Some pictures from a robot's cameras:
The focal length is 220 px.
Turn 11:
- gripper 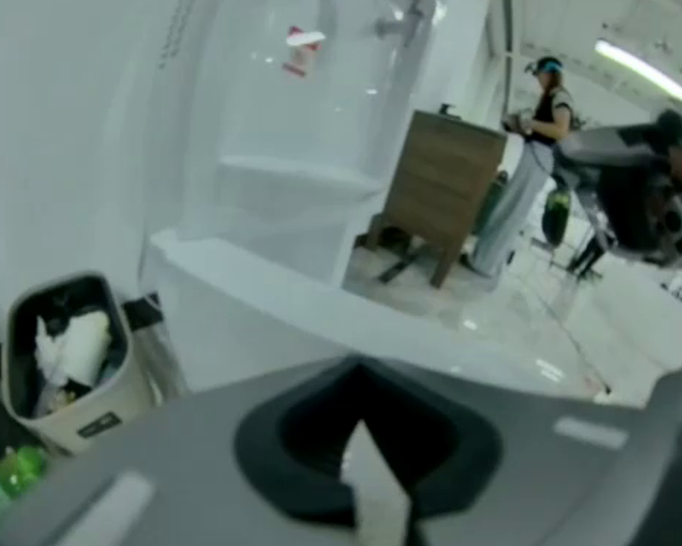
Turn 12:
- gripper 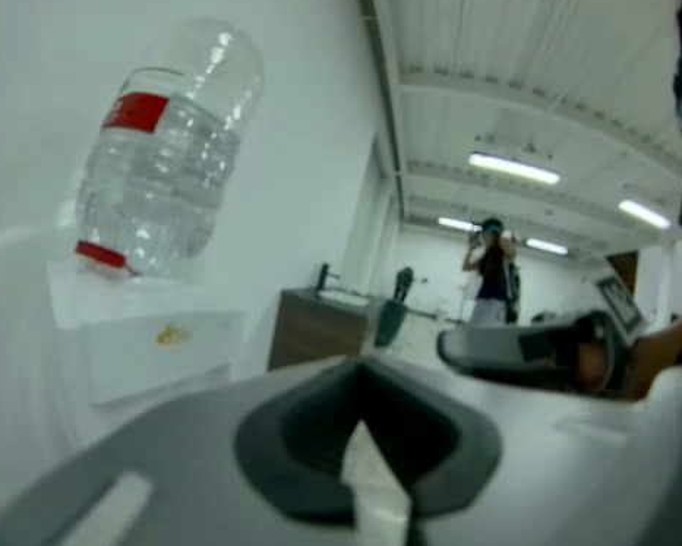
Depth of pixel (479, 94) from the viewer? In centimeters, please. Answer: 132.7
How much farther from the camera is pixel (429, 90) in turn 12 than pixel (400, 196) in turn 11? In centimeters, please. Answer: 51.2
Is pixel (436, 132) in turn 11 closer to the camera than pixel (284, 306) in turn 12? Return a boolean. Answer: True
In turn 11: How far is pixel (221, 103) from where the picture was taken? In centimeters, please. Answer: 12.2
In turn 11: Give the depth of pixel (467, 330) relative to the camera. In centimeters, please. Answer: 79.3
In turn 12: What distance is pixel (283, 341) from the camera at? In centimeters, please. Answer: 113.9
